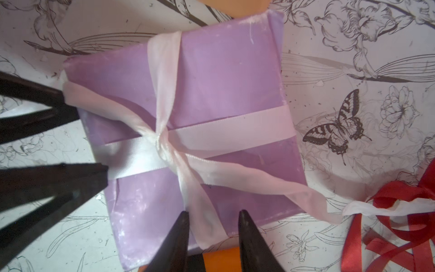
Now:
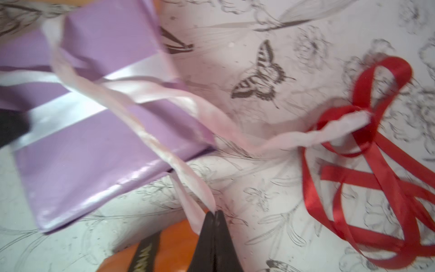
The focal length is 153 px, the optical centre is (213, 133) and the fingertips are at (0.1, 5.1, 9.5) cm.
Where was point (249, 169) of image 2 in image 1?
[299, 217]
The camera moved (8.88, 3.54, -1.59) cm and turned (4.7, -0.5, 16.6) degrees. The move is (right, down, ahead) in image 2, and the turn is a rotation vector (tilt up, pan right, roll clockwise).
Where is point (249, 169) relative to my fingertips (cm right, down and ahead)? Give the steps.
In image 1: (299, 217)
Lens distortion: small
Without the rotation = (299, 217) rotated by (-4.7, 0.5, -16.6) degrees = (328, 204)
Shift in x = 328 - 249 = 79 px
Pixels from centre = 328 - 213 = 115 px
Depth = (focal length * move right - pixels from centre * move ahead) / shift = (153 * 8.88 - 115 * (-1.59)) / 79 = (1358.64 - (-182.85)) / 79 = 1541.49 / 79 = 19.5 cm
Right of the camera: about 4.6 cm
Down from the camera: about 4.3 cm
Offset = (right, down, depth) - fingertips = (4.6, 4.3, 19.5) - (0.1, 5.1, 9.5) = (4.5, -0.8, 10.0) cm
Would the fingertips close on that exact spot? no
